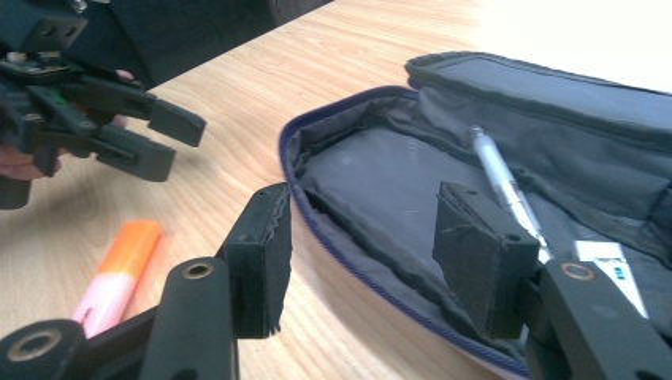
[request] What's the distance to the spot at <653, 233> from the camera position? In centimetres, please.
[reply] About 16.4 cm.
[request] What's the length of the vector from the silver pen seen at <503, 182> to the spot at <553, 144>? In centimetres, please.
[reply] ~4.1 cm
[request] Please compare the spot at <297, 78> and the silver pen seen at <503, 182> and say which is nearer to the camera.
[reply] That would be the silver pen seen at <503, 182>.
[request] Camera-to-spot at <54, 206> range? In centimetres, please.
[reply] It's roughly 28.5 cm from the lens.
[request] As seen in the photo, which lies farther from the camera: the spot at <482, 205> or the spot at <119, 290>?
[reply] The spot at <119, 290> is farther.
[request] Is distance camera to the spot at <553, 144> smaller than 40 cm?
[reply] yep
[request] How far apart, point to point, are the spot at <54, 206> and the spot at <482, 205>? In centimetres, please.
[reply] Somewhere around 33.7 cm.
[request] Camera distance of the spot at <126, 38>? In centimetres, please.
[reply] I'd estimate 96.3 cm.
